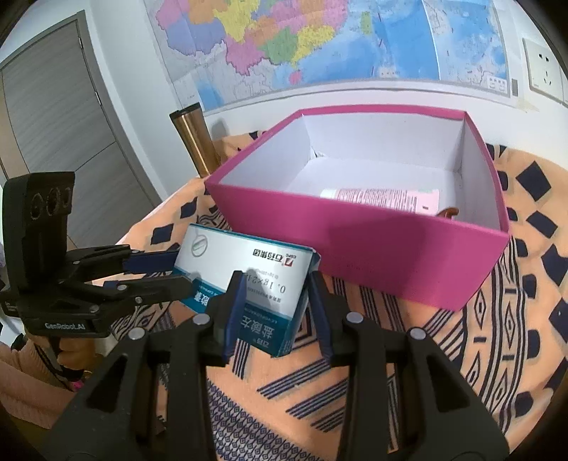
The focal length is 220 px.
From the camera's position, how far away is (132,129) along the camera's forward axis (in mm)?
1095

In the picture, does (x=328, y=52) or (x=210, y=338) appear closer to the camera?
(x=210, y=338)

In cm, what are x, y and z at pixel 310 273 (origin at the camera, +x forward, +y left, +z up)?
(11.5, -1.9, -2.7)

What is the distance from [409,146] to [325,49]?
22.5cm

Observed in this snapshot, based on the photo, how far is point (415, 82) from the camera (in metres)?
0.239

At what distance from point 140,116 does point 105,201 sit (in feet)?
1.926

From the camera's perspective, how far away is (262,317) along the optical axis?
4.58 inches

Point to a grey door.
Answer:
(53, 124)

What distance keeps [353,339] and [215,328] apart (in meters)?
0.051

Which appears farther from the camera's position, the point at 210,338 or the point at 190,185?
the point at 190,185

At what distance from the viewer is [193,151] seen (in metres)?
0.509

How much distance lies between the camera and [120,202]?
117.0 centimetres

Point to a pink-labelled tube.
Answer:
[383, 202]

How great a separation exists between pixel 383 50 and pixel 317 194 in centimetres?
27.3

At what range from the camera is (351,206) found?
0.453 ft

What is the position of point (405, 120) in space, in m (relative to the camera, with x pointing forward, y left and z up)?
(0.259, -0.196, 0.153)

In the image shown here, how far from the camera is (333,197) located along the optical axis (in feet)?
0.853

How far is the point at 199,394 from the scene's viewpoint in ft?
0.142

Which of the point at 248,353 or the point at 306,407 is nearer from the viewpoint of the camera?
the point at 306,407

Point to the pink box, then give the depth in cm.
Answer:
(355,227), 14.9 cm
